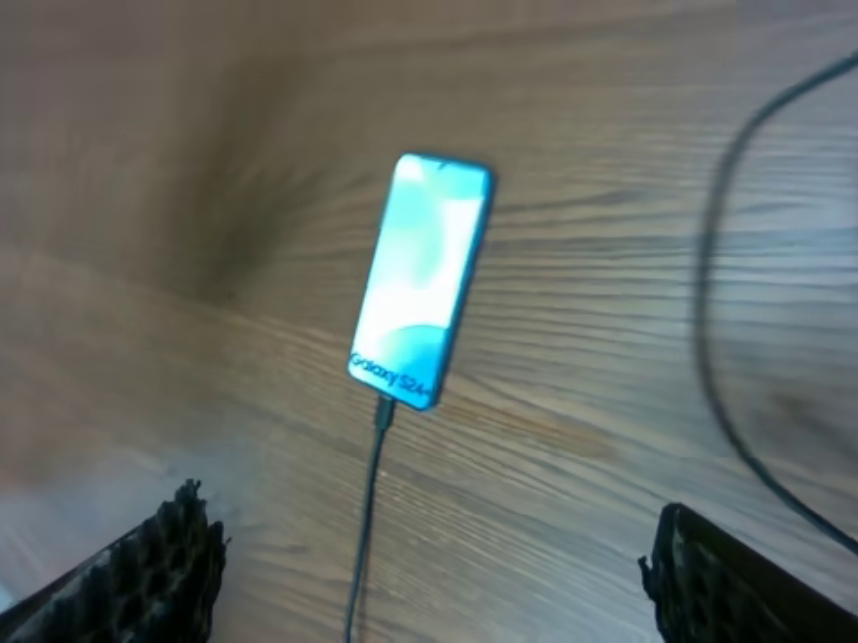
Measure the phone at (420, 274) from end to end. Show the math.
Physical size ≈ 15.7 cm
Opposite edges: (390, 395), (449, 159)
Size in pixels = √((449 − 390)² + (395 − 159)²) = 243 px
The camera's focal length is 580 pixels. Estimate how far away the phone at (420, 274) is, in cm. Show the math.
Depth = focal length × physical size ÷ size in pixels = 580 × 15.7 ÷ 243 = 37.5 cm
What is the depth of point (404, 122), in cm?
39.5
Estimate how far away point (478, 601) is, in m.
0.357
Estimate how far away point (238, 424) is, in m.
0.485
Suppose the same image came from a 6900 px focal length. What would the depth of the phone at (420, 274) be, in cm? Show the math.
Depth = focal length × physical size ÷ size in pixels = 6900 × 15.7 ÷ 243 = 445.8 cm
